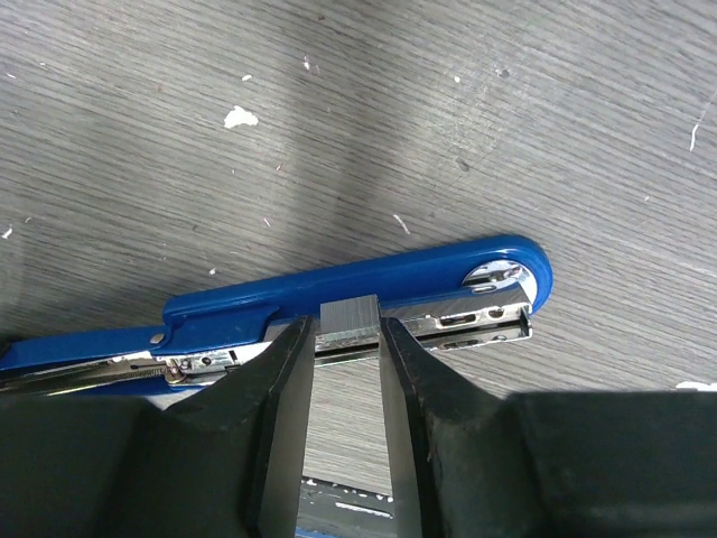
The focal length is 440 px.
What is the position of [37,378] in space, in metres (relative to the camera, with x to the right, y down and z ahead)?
(-0.130, 0.043, 0.179)

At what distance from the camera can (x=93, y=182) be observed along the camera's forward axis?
15.4 cm

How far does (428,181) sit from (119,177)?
0.352 feet

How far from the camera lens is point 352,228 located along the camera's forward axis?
161 mm

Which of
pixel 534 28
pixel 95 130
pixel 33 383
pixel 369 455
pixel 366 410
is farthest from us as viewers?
pixel 369 455

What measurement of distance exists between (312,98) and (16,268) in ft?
0.463

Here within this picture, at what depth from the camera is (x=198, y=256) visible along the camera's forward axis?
0.170 m

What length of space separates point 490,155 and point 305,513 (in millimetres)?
254

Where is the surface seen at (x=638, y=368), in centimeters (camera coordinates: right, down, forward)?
(13.0, 4.3, 19.8)

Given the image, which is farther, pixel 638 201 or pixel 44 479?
pixel 638 201

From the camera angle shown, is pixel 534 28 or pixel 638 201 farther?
pixel 638 201

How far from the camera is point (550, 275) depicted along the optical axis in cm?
15.9

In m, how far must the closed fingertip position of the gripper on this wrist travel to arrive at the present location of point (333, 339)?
0.008

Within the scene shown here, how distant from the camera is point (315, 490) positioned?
10.61 inches

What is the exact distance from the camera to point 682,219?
6.05 inches

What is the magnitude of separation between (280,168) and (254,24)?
43 mm

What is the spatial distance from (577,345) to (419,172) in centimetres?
10.9

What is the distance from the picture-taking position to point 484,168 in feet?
0.478

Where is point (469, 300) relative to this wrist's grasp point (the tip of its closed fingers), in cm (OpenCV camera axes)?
(4.3, -0.8, 0.4)

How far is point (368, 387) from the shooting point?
0.211m

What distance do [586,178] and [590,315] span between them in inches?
2.49

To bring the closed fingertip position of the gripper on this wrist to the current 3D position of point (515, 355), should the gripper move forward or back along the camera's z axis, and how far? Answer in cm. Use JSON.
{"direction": "forward", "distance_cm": 4.7}

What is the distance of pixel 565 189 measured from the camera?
0.489ft

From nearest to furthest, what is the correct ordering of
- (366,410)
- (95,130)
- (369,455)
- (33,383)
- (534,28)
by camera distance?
(534,28) → (95,130) → (33,383) → (366,410) → (369,455)

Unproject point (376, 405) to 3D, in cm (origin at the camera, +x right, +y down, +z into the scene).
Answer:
(1.2, 6.5, 21.9)

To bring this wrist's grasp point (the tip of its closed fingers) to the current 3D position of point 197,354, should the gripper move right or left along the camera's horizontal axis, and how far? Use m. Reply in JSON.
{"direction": "left", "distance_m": 0.055}

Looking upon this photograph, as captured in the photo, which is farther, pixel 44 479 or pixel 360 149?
pixel 360 149
